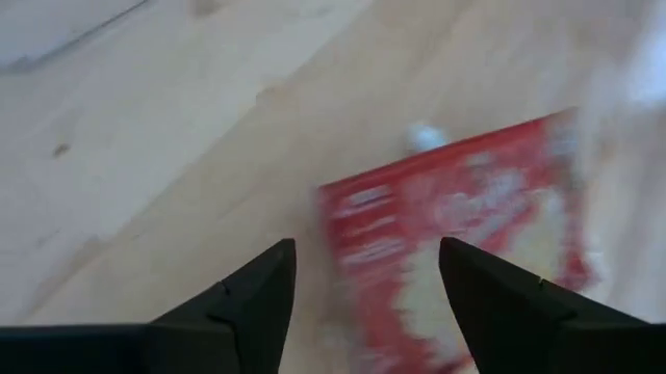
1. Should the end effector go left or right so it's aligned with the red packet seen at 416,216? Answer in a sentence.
The side of the gripper that the red packet seen at 416,216 is on is the right.
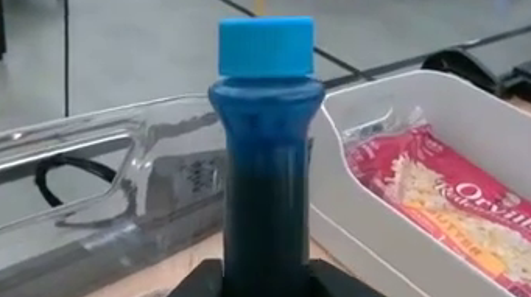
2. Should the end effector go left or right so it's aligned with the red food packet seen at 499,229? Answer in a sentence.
The side of the gripper that the red food packet seen at 499,229 is on is the right.
